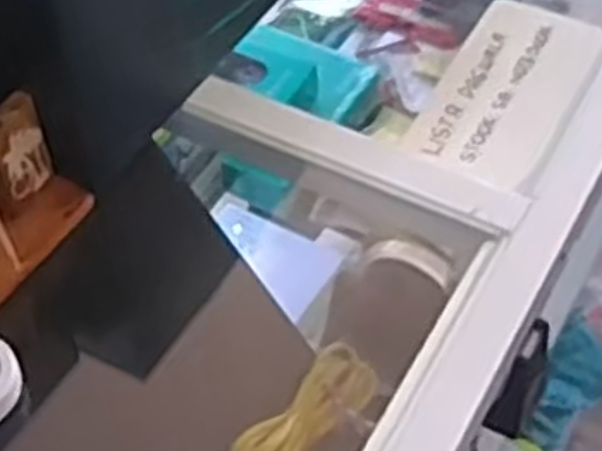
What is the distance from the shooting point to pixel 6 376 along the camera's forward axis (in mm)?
528

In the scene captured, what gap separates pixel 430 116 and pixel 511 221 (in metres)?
0.101

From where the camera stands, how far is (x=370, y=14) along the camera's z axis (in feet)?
3.382

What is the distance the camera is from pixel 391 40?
1.051m

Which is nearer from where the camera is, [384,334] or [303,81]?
[384,334]

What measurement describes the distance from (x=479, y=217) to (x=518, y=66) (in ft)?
0.446

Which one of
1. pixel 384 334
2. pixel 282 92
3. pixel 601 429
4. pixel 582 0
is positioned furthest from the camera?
pixel 601 429

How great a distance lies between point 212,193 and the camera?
92.6cm

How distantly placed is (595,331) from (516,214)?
0.857 metres

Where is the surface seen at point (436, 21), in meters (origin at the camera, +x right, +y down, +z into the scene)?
(0.131, -0.198, 1.025)

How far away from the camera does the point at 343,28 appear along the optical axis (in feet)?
3.458

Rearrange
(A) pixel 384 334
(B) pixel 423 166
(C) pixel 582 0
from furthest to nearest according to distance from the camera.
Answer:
(C) pixel 582 0 > (A) pixel 384 334 > (B) pixel 423 166

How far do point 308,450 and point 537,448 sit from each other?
0.565 meters

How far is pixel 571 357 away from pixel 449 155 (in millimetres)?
774

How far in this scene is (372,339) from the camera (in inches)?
29.85

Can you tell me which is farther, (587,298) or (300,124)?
(587,298)

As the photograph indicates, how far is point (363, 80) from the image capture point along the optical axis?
97.7 cm

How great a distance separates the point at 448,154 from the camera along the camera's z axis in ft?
2.070

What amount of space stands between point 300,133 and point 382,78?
1.289 ft

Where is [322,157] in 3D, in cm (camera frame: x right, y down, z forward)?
(1.2, -3.9, 60.9)

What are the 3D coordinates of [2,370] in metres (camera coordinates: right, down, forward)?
(-0.149, 0.073, 0.526)

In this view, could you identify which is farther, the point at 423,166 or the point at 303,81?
the point at 303,81

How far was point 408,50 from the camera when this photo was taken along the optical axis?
1.025m
